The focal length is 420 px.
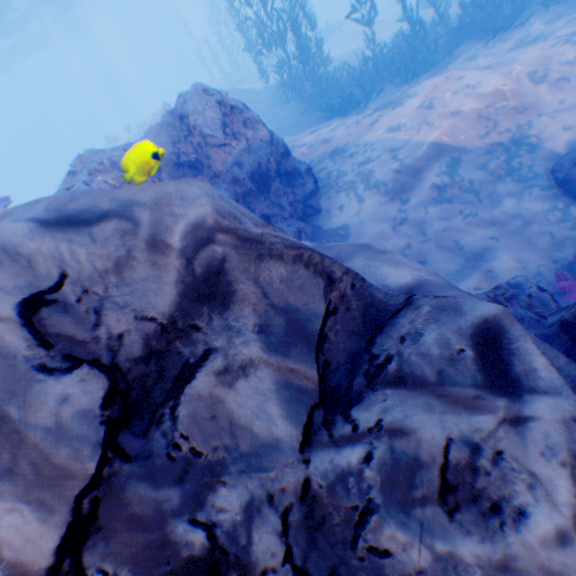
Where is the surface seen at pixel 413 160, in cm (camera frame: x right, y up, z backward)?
(252, 260, -884)

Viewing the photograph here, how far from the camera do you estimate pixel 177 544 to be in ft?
5.61

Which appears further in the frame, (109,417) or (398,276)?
(398,276)

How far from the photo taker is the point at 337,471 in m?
2.00

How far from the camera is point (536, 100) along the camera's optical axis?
9199mm

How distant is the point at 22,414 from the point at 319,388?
1.47 meters

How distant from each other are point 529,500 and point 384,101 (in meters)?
10.9

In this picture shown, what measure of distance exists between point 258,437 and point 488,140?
8.73 meters

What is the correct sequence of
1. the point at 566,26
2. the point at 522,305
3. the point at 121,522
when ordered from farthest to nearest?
1. the point at 566,26
2. the point at 522,305
3. the point at 121,522

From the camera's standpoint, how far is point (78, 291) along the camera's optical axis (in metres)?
2.09

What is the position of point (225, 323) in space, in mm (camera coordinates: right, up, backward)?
(-341, -192, -2183)

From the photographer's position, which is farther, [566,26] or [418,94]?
[566,26]

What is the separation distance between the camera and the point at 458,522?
187cm

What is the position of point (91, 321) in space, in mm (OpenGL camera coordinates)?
(-1026, -174, -2076)

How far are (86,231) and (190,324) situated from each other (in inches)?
30.3

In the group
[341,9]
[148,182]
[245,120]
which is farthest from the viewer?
[341,9]

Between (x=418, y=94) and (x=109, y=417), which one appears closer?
(x=109, y=417)

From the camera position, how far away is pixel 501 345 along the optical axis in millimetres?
2486

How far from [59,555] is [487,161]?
29.9ft

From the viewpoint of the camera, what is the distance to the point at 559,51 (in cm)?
1003

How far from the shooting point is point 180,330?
2.16m

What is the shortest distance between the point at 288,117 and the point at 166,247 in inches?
671

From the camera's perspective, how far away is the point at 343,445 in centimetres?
213
